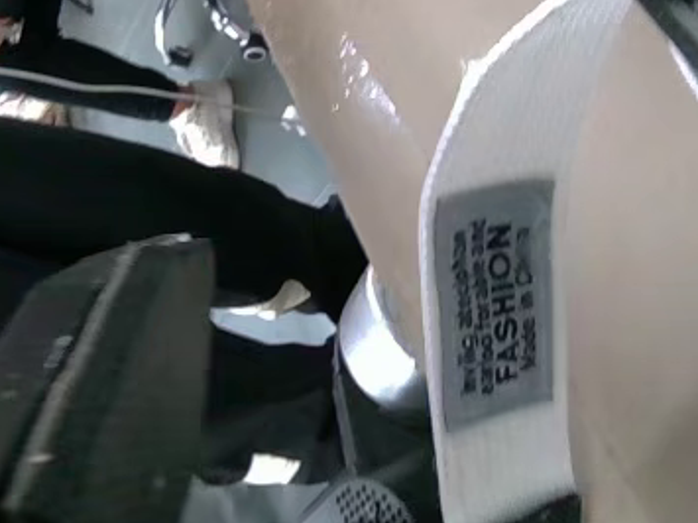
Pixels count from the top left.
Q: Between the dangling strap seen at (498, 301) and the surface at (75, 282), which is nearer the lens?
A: surface at (75, 282)
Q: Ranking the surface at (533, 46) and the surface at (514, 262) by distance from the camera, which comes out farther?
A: surface at (514, 262)
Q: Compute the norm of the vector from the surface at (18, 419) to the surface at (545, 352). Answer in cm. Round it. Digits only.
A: 8
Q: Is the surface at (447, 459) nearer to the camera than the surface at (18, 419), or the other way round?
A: surface at (18, 419)
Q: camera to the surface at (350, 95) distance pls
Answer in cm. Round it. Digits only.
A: 18
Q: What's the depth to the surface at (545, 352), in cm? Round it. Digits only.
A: 12
